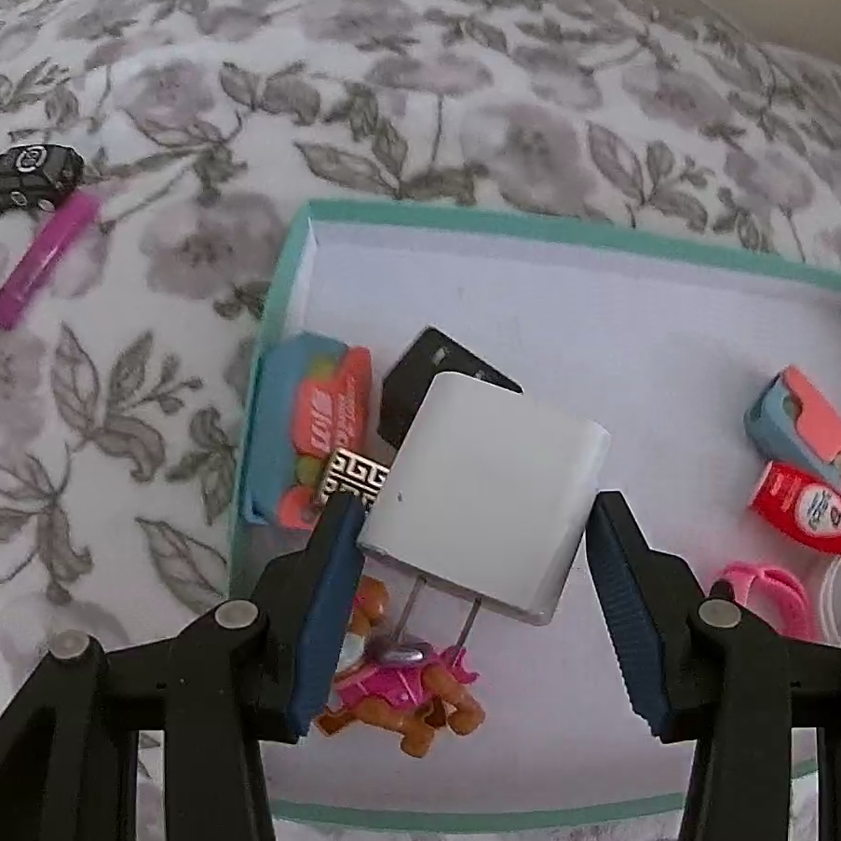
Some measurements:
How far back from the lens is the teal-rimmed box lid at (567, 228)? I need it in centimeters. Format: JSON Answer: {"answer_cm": 23.5}
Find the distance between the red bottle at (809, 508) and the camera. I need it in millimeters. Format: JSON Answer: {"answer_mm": 197}
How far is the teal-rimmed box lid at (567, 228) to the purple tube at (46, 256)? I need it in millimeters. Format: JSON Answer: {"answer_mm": 250}
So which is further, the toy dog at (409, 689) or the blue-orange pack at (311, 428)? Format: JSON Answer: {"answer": "blue-orange pack"}
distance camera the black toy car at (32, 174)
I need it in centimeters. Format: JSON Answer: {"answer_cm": 21.9}
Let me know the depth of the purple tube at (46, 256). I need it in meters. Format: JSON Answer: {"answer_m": 0.221}
